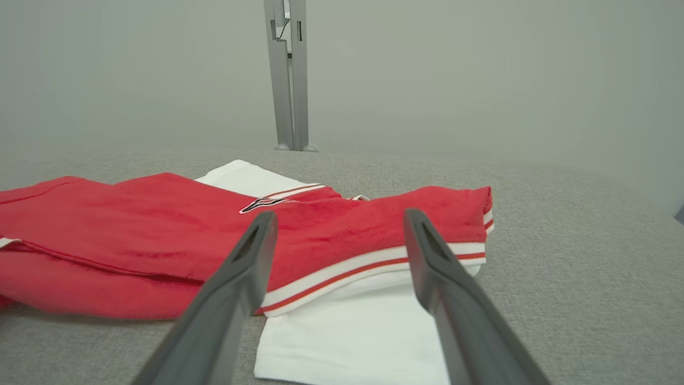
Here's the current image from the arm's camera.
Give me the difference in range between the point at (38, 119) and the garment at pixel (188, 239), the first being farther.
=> 51.4 cm
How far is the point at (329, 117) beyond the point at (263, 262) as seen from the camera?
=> 60.8 cm
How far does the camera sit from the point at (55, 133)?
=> 76.3 cm
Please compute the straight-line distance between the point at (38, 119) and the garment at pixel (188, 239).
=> 86.3 cm
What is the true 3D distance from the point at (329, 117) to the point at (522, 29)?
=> 39.8 cm
